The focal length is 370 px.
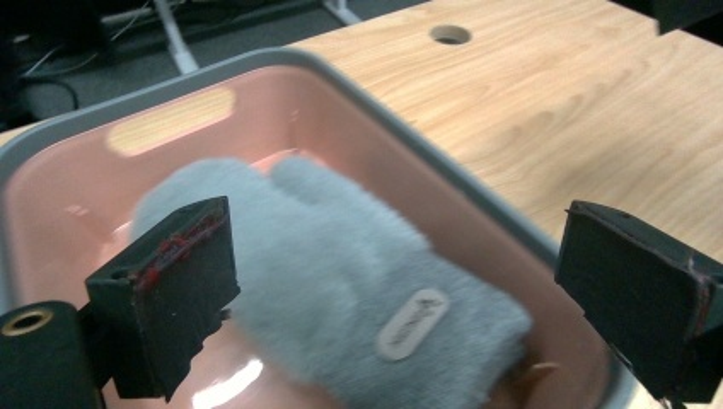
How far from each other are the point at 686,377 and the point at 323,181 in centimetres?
17.8

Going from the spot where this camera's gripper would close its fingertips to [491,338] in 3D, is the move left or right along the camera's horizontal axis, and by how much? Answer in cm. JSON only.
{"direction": "right", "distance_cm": 4.2}

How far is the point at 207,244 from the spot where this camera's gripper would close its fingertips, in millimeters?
55

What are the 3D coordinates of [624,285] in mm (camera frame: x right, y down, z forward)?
(52, 16, 73)

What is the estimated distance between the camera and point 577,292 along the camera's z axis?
0.086 metres

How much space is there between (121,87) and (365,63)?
143.8cm

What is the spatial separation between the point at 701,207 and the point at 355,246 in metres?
0.283

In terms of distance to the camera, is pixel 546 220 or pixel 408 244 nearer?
pixel 408 244

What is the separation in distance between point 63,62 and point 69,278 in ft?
6.005

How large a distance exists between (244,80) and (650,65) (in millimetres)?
435

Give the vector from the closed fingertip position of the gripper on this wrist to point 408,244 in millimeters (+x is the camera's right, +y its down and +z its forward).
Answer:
(13, 12, 69)

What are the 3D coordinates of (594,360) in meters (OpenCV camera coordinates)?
(0.089, 0.060, 0.141)

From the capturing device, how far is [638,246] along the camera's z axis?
2.71 inches

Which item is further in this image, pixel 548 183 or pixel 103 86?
pixel 103 86

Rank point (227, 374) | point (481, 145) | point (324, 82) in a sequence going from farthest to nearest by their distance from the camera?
point (481, 145), point (324, 82), point (227, 374)

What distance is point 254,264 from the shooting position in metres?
0.186

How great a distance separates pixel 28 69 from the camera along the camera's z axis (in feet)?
4.888

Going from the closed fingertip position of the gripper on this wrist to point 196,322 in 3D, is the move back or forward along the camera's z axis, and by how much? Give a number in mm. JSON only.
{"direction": "back", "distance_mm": 37}

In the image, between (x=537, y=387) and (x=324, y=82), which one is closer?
(x=537, y=387)

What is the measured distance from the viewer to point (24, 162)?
0.202 metres

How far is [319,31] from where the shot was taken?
169.9 centimetres

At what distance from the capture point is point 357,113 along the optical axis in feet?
0.759

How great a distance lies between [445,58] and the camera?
1.362ft

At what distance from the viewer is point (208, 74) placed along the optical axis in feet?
0.781

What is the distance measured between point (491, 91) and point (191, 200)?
0.304 metres

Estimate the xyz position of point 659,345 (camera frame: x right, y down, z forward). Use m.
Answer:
(0.053, 0.025, 0.066)

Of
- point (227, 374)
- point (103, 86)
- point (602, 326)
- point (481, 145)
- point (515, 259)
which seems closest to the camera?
point (602, 326)
